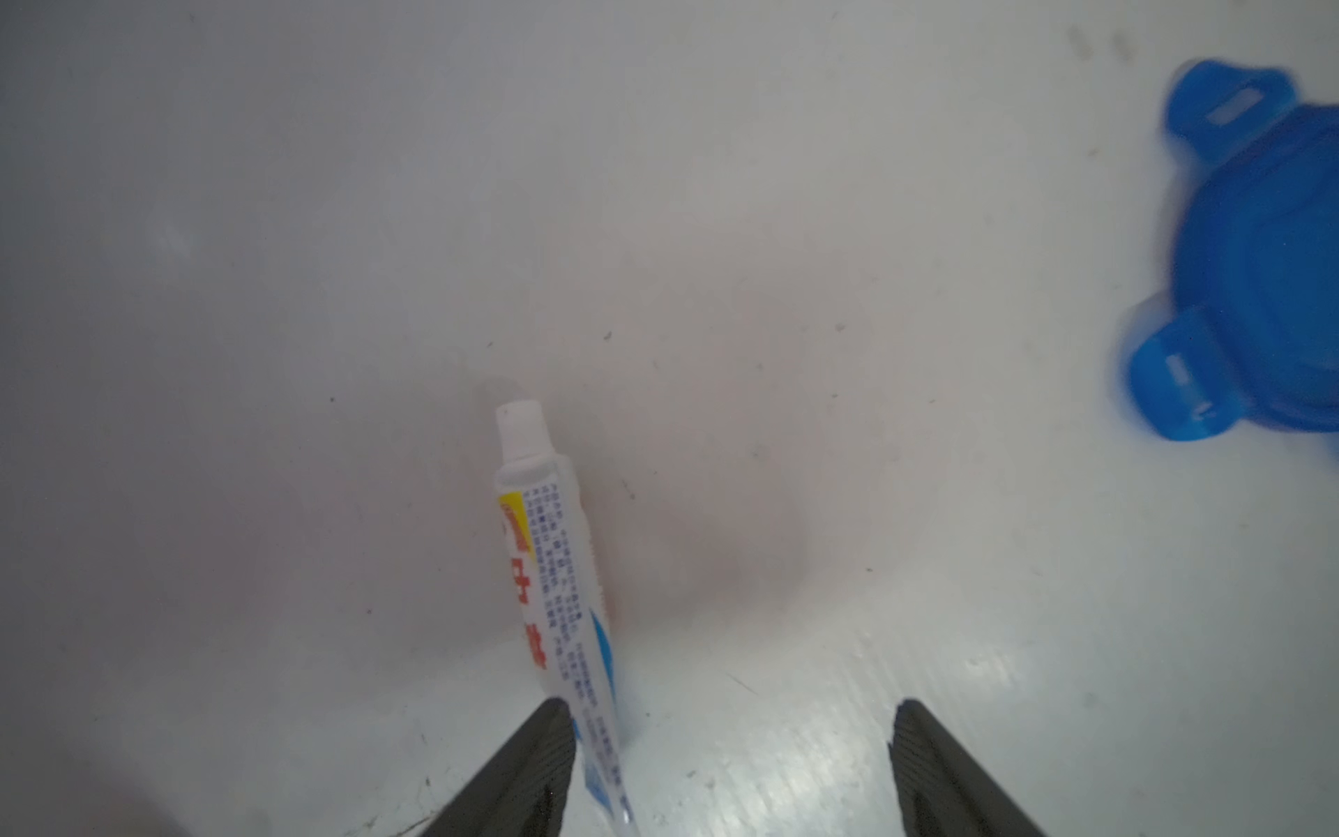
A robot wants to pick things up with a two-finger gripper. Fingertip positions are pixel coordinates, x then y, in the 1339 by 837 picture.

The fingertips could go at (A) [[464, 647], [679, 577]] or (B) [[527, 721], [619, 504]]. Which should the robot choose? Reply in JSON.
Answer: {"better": "A", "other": "slips"}

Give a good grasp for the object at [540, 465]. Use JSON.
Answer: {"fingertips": [[499, 638], [651, 601]]}

